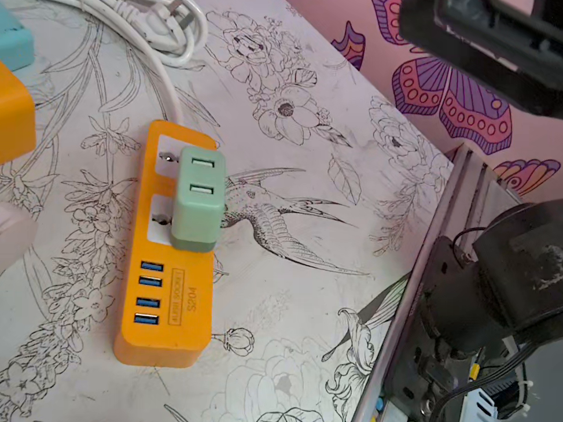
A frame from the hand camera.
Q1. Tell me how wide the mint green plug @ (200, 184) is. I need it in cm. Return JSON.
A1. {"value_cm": 2.7}

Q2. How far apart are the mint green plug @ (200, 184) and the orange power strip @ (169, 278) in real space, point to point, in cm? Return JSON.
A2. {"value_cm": 5.6}

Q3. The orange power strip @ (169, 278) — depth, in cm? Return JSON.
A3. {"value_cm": 23.2}

